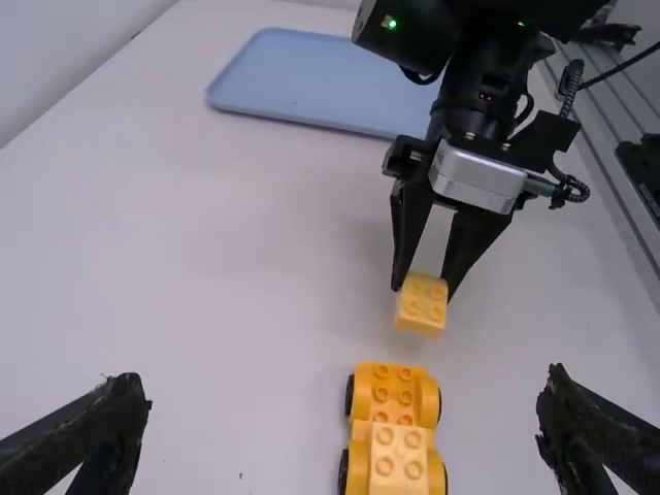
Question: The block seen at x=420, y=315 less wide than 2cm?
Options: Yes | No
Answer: No

